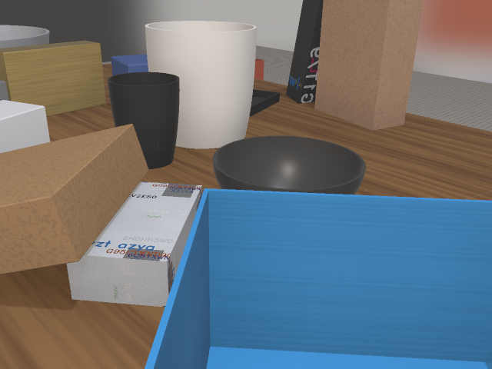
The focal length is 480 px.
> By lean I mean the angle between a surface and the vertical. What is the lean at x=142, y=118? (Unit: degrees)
5°
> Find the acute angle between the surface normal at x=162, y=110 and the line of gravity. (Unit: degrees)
86°
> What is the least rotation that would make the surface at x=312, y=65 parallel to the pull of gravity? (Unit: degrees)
11°
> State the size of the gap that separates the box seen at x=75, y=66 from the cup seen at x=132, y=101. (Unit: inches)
5.3 inches
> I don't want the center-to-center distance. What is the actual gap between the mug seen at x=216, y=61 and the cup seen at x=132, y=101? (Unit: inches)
0.2 inches
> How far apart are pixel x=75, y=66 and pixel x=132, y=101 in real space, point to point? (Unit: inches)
7.2 inches
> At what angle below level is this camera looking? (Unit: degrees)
24°
